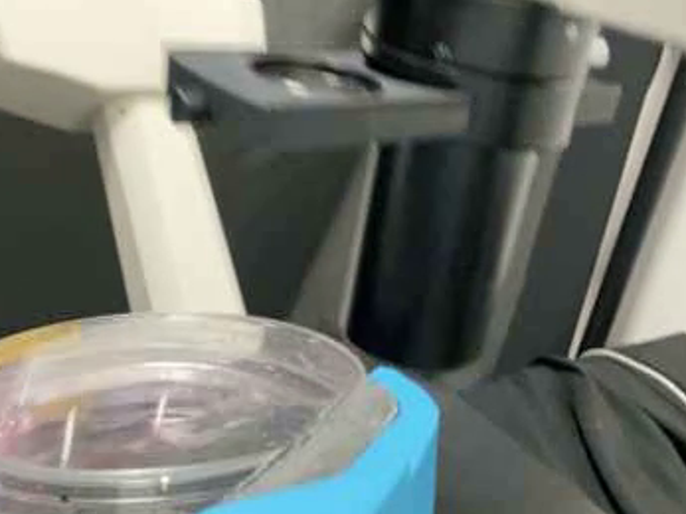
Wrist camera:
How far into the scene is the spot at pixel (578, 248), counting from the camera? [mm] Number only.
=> 954
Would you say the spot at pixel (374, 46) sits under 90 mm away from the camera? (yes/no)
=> no
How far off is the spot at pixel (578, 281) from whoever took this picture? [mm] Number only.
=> 972
